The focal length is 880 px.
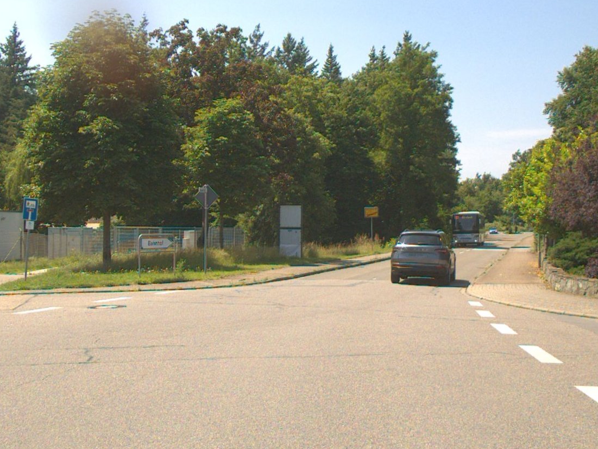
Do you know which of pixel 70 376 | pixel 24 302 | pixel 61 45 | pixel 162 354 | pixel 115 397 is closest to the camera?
pixel 115 397

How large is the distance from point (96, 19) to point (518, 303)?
2140 centimetres

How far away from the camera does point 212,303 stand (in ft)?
59.6

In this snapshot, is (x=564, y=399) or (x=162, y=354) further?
(x=162, y=354)

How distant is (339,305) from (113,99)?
17.3 m

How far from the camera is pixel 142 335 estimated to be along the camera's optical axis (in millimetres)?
12229

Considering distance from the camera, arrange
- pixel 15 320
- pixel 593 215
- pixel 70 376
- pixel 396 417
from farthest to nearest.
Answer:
pixel 593 215 → pixel 15 320 → pixel 70 376 → pixel 396 417

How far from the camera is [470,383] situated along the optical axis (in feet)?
28.5

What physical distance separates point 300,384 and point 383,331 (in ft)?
14.3

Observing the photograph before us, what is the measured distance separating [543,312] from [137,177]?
19.9 m

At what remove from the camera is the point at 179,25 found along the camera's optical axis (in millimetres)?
43969

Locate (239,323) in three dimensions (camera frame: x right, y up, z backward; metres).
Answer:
(-0.92, -1.46, -13.52)

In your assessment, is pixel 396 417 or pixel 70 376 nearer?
pixel 396 417

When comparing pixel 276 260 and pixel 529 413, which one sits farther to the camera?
pixel 276 260

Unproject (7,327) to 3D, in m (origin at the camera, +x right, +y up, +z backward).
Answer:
(-4.49, -1.51, -13.38)

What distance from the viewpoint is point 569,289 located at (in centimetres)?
2218

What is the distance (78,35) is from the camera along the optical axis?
34.0m

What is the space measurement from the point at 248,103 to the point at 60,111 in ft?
34.8

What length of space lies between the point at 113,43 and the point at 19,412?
27604 mm

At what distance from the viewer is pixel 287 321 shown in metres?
14.2

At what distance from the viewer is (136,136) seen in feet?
110

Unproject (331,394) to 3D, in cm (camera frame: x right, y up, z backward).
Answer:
(29, -148, -802)

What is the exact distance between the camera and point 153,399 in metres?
7.62
